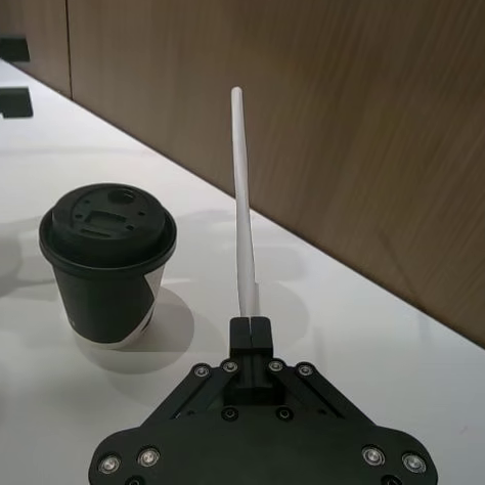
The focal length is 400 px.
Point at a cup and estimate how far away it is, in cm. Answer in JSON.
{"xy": [106, 234], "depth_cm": 24.6}
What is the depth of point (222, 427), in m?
0.109
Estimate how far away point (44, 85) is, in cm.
67.8
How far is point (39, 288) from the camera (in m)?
0.341
